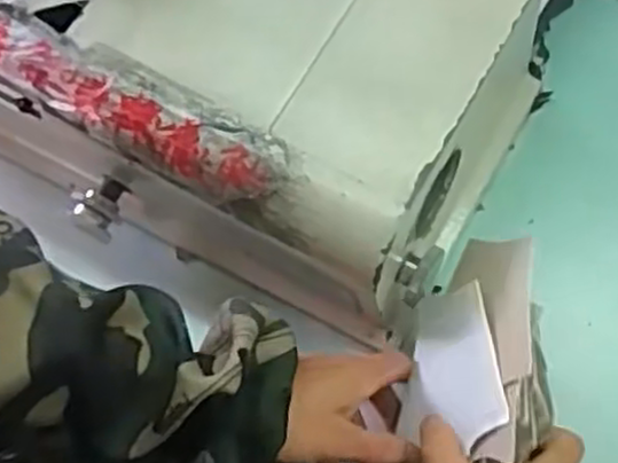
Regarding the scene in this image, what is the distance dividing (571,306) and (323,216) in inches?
8.33

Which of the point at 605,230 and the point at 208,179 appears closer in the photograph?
the point at 208,179

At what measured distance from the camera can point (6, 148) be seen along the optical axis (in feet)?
2.10

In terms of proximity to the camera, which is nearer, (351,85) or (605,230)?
(351,85)

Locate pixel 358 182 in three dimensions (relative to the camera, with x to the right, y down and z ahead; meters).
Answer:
(0.029, -0.026, 0.443)

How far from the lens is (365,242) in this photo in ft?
1.44

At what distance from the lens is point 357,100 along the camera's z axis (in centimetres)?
46.1

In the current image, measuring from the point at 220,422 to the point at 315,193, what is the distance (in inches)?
5.09

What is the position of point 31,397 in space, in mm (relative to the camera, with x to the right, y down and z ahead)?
(-123, 77, 402)

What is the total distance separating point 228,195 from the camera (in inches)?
18.39

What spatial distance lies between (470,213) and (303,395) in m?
0.20

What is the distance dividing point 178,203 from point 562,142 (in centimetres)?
28.1

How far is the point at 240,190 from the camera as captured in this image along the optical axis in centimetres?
46.3

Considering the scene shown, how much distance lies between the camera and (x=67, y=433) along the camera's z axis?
17.26 inches

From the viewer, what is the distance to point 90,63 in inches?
19.37

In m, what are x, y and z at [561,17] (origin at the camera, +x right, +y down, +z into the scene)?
(0.200, -0.170, 0.617)

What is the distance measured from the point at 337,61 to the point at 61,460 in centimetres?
25.8

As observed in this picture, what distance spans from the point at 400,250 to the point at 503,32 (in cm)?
14.4

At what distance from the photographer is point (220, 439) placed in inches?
16.08

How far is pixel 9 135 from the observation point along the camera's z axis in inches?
25.12
